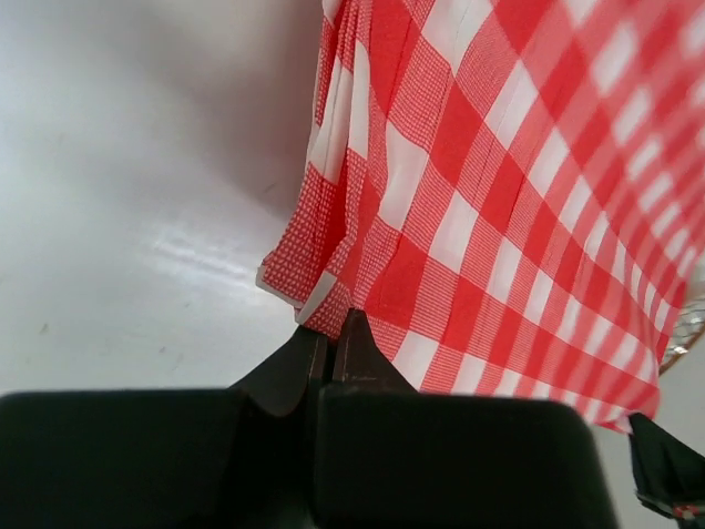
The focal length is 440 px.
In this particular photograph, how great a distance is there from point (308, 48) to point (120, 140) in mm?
79

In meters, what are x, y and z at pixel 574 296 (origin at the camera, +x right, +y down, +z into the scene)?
(0.174, 0.025, 0.339)

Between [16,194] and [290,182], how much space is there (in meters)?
0.103

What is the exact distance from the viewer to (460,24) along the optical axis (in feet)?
0.626

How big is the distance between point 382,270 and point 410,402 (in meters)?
0.172

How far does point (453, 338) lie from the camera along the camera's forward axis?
0.256 metres

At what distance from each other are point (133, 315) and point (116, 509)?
19.2 cm

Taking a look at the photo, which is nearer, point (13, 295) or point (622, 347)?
point (13, 295)

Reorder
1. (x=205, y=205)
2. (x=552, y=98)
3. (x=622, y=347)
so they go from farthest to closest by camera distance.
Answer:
(x=622, y=347) → (x=552, y=98) → (x=205, y=205)

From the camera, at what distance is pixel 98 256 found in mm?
178

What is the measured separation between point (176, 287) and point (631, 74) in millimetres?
303

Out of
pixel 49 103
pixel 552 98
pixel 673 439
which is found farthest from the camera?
pixel 673 439

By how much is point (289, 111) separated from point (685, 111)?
1.017ft

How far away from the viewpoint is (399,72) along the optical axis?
6.97 inches

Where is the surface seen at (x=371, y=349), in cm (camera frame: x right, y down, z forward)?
(0.5, 2.0, 10.4)

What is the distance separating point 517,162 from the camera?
25.2cm

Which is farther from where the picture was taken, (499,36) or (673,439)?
(673,439)

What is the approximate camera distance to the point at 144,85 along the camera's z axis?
6.00 inches

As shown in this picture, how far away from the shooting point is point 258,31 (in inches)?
6.28

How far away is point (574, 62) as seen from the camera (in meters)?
0.247

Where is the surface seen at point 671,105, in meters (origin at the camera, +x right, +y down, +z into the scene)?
(0.229, -0.114, 0.310)

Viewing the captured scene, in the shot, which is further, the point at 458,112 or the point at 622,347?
the point at 622,347

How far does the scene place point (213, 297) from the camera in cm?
21.7
